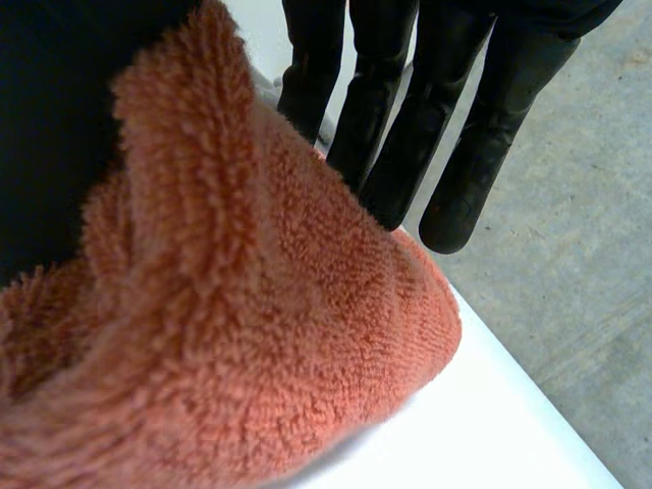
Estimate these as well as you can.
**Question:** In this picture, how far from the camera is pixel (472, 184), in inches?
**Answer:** About 4.5in.

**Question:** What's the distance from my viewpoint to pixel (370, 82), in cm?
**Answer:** About 13.2cm.

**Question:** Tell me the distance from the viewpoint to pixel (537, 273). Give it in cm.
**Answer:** About 57.0cm.

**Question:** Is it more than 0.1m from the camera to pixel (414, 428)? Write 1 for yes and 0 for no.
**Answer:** 1

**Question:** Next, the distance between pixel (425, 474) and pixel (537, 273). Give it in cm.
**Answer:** About 47.6cm.

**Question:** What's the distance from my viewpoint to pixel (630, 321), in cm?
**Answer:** About 49.3cm.

